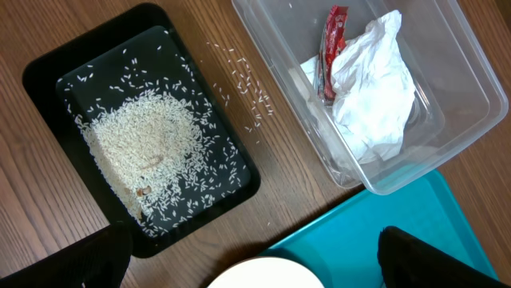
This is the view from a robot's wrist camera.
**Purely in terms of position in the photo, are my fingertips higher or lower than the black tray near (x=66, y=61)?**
lower

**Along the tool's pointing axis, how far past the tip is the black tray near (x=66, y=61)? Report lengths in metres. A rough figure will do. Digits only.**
0.26

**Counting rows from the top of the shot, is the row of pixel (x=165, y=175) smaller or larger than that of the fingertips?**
smaller

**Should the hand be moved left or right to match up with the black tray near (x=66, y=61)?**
left

